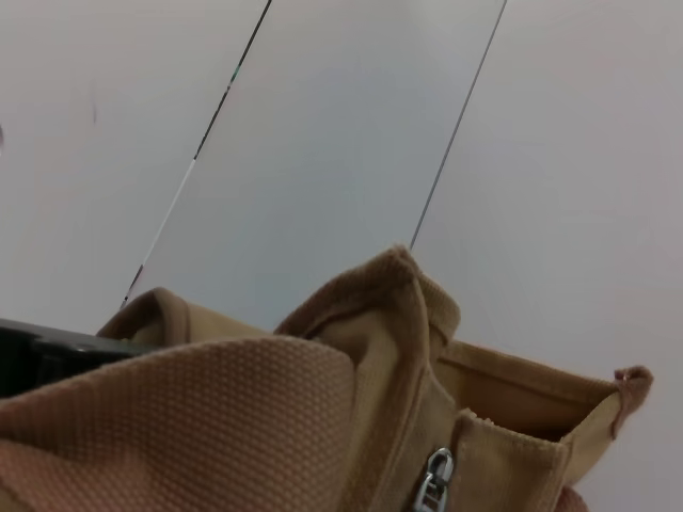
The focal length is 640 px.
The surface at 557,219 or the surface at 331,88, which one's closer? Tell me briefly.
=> The closer one is the surface at 557,219.
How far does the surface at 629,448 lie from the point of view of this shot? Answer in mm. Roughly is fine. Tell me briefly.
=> Its depth is about 517 millimeters.
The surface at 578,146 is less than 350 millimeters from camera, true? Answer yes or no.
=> no
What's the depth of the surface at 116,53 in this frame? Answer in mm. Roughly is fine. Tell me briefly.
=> Estimated at 812 millimeters.
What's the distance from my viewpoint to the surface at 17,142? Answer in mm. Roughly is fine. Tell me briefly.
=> Around 742 millimeters.
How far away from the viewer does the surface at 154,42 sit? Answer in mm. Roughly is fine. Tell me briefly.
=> 847 millimeters.
